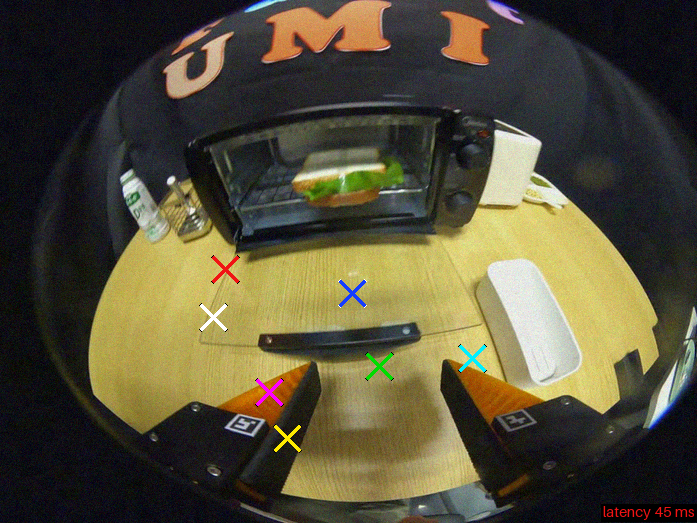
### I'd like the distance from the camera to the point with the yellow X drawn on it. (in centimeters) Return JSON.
{"estimate_cm": 7.1}

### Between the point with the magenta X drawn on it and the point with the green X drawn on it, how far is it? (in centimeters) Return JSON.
{"estimate_cm": 12.3}

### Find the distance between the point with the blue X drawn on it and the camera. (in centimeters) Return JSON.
{"estimate_cm": 25.4}

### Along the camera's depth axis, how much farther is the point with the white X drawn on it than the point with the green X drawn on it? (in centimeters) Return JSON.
{"estimate_cm": 4.8}

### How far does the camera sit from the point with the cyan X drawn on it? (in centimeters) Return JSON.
{"estimate_cm": 19.0}

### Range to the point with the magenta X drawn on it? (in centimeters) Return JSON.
{"estimate_cm": 10.2}

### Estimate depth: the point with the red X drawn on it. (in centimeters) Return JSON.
{"estimate_cm": 29.7}

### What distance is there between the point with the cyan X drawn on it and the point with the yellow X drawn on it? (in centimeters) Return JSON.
{"estimate_cm": 19.1}

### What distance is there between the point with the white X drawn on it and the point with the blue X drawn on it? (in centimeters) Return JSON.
{"estimate_cm": 17.2}

